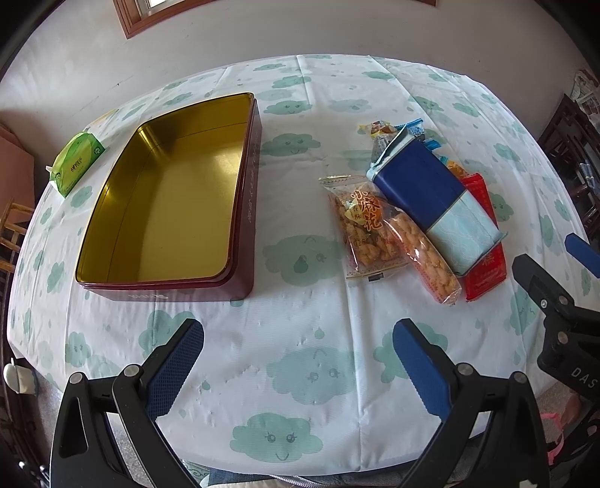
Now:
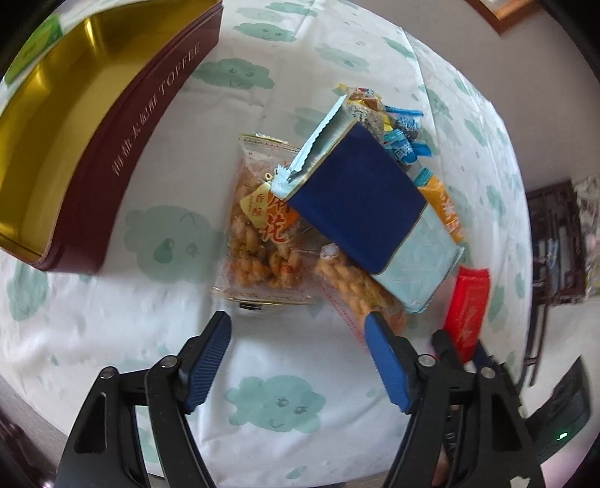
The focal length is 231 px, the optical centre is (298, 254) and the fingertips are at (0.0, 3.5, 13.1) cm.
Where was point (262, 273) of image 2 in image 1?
[376, 251]
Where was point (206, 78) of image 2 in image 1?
[271, 153]
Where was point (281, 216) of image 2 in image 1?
[372, 213]
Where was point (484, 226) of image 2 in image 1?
[506, 177]
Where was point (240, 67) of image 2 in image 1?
[290, 138]
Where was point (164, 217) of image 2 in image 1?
[292, 243]
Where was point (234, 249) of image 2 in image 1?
[354, 242]
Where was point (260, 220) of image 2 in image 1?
[362, 220]
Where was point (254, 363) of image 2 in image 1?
[388, 320]
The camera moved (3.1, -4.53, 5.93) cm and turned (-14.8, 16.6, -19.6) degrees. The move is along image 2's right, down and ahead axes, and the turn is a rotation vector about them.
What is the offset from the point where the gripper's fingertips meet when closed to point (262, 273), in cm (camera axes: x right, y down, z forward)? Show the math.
In image 1: (376, 251)
Lens distortion: small
Without the rotation = (376, 251) rotated by (14.8, -16.6, 19.6) degrees = (315, 207)
Shift in y = 207 - 273 = -66 px
Pixels from centre = 207 - 254 = -47 px
Depth = (focal length · move down - pixels from centre · move ahead) / shift = (231 · (-4.53) - (-47) · 5.93) / (-66) = (-1046.43 - (-278.71)) / (-66) = -767.72 / (-66) = 11.6 cm
Right of the camera = (x - centre x) · depth / focal length = (262 - 298) · 11.6 / 231 = -1.8 cm
Down from the camera = (y - centre y) · depth / focal length = (273 - 254) · 11.6 / 231 = 1.0 cm
Offset = (right, down, depth) - fingertips = (-1.8, 1.0, 11.6) - (0.0, 3.5, 13.1) = (-1.8, -2.5, -1.5) cm
Between the fingers? no
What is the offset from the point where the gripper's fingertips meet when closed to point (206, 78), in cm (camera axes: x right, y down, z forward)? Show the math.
In image 1: (271, 153)
Lens distortion: too large to triangulate
Depth by eye ≈ 13.1 cm
Right of the camera ≈ -7.3 cm
Down from the camera ≈ -13.8 cm
Offset = (right, down, depth) - fingertips = (-7.3, -13.8, 13.1) - (0.0, 3.5, 13.1) = (-7.3, -17.3, 0.0) cm
Between the fingers? no
